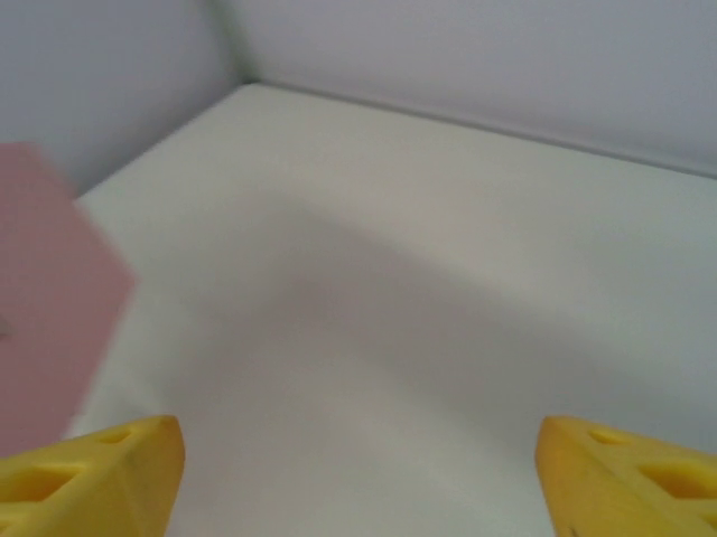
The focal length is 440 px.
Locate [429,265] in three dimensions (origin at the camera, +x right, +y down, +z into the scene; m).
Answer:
(0.068, -0.002, 0.434)

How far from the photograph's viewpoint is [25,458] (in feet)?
0.235

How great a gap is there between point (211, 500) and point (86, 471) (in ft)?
1.013

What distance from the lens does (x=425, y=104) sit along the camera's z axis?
2.141 feet

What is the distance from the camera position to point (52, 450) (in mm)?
74

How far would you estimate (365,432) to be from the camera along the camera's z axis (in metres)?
0.340

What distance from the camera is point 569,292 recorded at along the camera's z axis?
37.7 cm

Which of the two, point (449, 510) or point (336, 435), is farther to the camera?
point (336, 435)

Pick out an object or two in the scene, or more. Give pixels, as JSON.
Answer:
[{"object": "pink sheet", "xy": [46, 323]}]

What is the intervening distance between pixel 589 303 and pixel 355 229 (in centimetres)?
24.7

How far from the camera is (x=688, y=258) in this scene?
371mm

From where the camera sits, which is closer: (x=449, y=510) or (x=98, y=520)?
(x=98, y=520)

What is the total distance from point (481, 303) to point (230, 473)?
0.827 feet

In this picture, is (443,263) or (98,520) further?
(443,263)

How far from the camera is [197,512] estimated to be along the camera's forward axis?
326 millimetres

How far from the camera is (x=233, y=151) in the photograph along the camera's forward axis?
2.217 feet

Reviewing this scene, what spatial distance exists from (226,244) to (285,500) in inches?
12.23

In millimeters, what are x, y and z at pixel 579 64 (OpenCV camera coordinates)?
(245, -228, 484)
